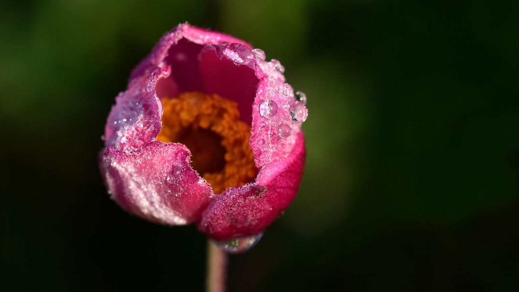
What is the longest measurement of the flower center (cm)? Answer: 1.3
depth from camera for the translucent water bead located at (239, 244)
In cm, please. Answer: 10.7
